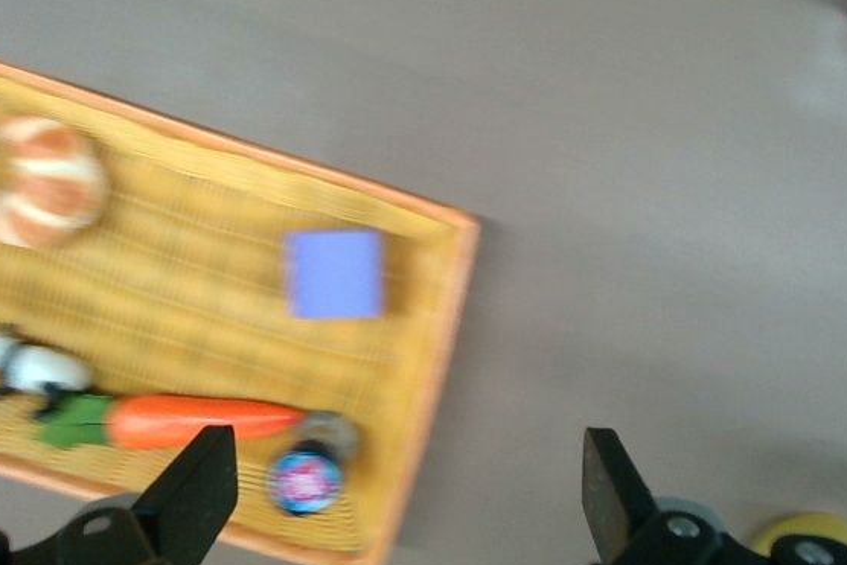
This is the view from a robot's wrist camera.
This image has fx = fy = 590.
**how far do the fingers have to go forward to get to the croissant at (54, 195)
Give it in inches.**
10.4

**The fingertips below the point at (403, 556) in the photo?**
no

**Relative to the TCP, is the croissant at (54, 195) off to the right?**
no

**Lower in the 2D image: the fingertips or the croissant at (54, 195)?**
the fingertips

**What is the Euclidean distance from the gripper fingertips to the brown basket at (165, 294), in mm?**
381

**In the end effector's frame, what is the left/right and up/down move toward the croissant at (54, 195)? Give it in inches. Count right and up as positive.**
[-10.7, 2.8]

